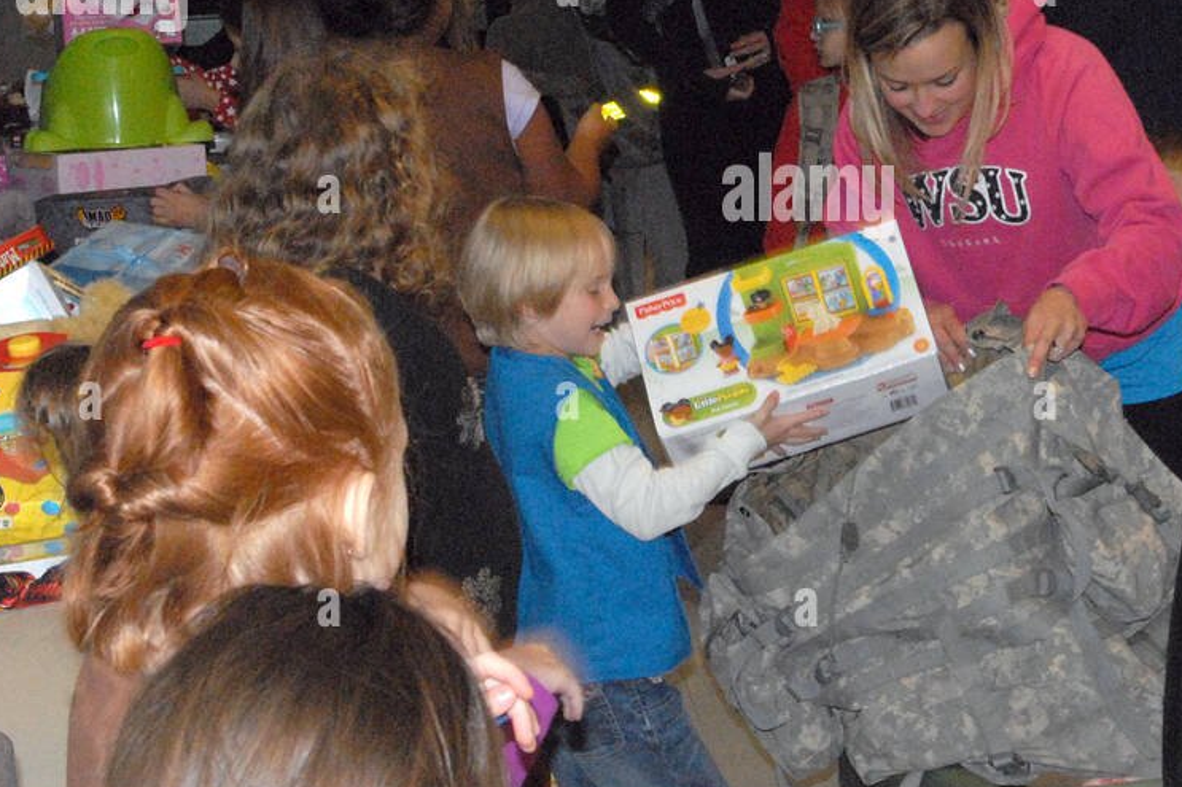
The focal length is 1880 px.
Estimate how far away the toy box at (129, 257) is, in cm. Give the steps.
Edge pixels: (65, 251), (198, 265)
Real size ≈ 21.4 cm
Apparent size = sqrt((198 - 65)^2 + (265 - 251)^2) = 134 px
Distance = focal length * real size / apparent size = 1880 * 21.4 / 134 = 300.2 cm
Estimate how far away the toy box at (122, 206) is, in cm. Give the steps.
Edge pixels: (34, 207), (207, 185)
Real size ≈ 32.0 cm
Apparent size = sqrt((207 - 34)^2 + (207 - 185)^2) = 174 px
Distance = focal length * real size / apparent size = 1880 * 32.0 / 174 = 345.7 cm
